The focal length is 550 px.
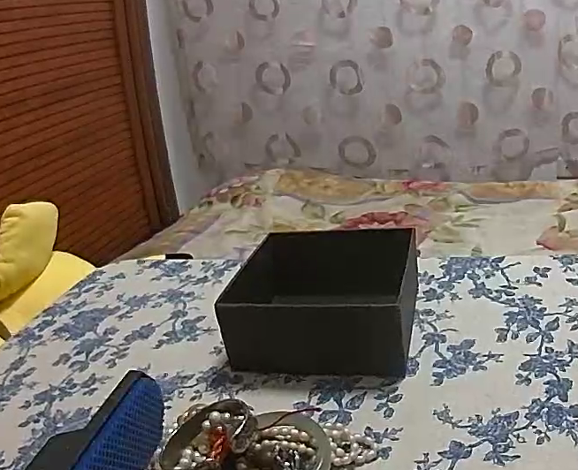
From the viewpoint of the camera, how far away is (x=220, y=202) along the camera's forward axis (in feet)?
5.125

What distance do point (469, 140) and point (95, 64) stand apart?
1.513 m

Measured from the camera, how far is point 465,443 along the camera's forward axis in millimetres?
284

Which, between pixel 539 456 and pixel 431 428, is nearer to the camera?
pixel 539 456

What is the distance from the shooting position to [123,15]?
1.375m

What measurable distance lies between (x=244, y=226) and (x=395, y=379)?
1073 millimetres

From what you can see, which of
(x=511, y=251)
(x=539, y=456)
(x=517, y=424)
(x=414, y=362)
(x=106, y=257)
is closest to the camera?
(x=539, y=456)

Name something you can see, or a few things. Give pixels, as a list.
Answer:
- box (318, 302)

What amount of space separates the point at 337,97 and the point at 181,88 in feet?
2.456

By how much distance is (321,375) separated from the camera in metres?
0.371

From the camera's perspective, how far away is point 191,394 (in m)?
0.375

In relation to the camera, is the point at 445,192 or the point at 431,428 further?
the point at 445,192

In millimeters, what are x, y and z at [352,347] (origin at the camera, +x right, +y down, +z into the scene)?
(41, 75, 354)

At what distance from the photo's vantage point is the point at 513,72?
1981mm

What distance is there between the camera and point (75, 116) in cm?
124.8

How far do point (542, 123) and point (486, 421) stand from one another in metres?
2.026

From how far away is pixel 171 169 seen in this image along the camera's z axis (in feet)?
8.321

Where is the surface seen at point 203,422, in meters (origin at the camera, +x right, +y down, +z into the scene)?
(-0.053, 0.110, 0.308)
